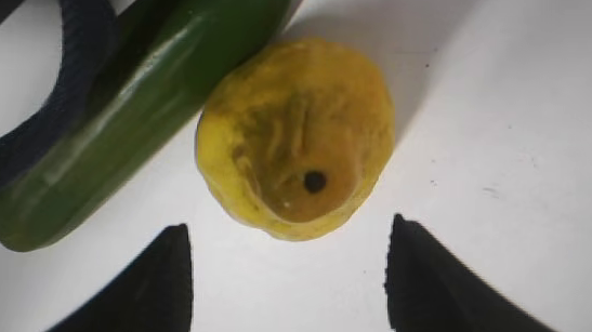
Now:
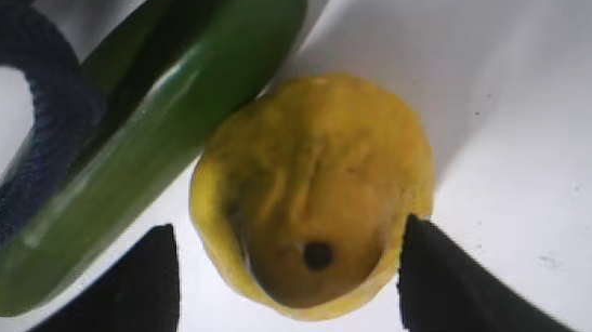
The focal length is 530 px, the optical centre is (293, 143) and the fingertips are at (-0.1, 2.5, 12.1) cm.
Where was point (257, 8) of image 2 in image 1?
out of view
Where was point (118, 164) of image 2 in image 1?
[131, 111]
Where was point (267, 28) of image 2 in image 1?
out of view
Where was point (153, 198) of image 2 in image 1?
[160, 144]
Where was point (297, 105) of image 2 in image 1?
[284, 66]
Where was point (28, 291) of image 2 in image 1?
[40, 229]
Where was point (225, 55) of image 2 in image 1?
[225, 22]
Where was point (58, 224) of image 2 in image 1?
[76, 164]
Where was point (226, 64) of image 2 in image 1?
[226, 29]
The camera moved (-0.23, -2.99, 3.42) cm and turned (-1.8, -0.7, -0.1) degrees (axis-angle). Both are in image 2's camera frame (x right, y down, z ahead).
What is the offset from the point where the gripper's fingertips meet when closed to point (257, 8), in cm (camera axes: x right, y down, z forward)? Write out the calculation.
Same point in image 1: out of view, so can't triangulate
Estimated depth: about 14.8 cm
Right of the camera = (x - centre x) * depth / focal length = (257 - 293) * 14.8 / 530 = -1.0 cm
Down from the camera = (y - centre y) * depth / focal length = (8 - 143) * 14.8 / 530 = -3.8 cm
From the fingertips = (right, down, depth) - fingertips = (-1.0, -3.8, 14.8) - (-0.1, 2.5, 12.1) = (-0.9, -6.3, 2.7) cm
Is that point where the fingertips would close? no
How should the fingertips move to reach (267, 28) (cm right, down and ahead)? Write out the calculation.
Same point in image 1: out of view, so can't triangulate
Estimated depth: about 15.1 cm
Right of the camera = (x - centre x) * depth / focal length = (267 - 293) * 15.1 / 530 = -0.7 cm
Down from the camera = (y - centre y) * depth / focal length = (28 - 143) * 15.1 / 530 = -3.3 cm
From the fingertips = (right, down, depth) - fingertips = (-0.7, -3.3, 15.1) - (-0.1, 2.5, 12.1) = (-0.6, -5.8, 3.0) cm
Is that point where the fingertips would close? no
